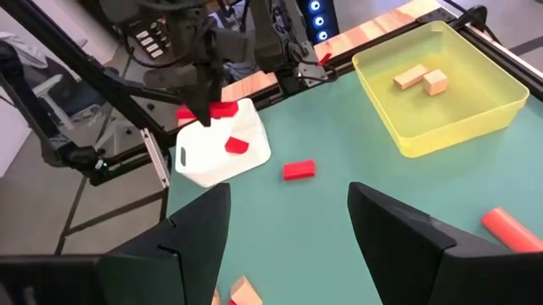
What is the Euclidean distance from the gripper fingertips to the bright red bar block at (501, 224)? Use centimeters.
37.3 centimetres

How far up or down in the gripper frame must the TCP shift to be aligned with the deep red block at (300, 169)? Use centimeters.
down 16.5 centimetres

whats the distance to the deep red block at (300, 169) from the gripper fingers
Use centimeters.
42.4 centimetres

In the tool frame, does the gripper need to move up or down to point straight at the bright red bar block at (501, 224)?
down

